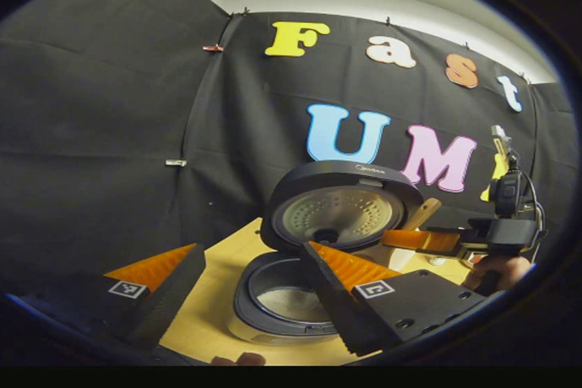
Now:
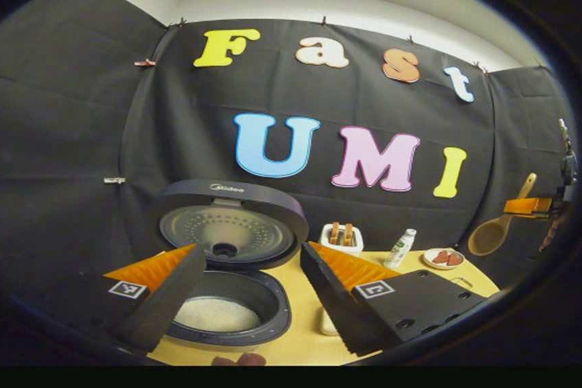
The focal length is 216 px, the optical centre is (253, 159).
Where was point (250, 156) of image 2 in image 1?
[321, 147]
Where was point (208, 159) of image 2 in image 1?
[278, 147]
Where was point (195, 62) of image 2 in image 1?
[266, 51]
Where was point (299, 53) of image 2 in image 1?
[370, 50]
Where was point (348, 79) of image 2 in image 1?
[416, 80]
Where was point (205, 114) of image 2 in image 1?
[279, 102]
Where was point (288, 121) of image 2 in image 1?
[361, 115]
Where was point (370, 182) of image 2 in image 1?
[429, 181]
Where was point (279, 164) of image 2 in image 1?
[349, 156]
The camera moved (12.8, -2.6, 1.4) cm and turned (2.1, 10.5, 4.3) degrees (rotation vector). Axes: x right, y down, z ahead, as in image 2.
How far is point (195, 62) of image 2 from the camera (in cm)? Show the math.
Match in image 1: (266, 51)
Lens distortion: too large to triangulate
Estimated depth ≈ 90.2 cm
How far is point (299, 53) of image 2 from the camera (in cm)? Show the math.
Match in image 1: (370, 50)
Lens distortion: too large to triangulate
Estimated depth ≈ 82.5 cm
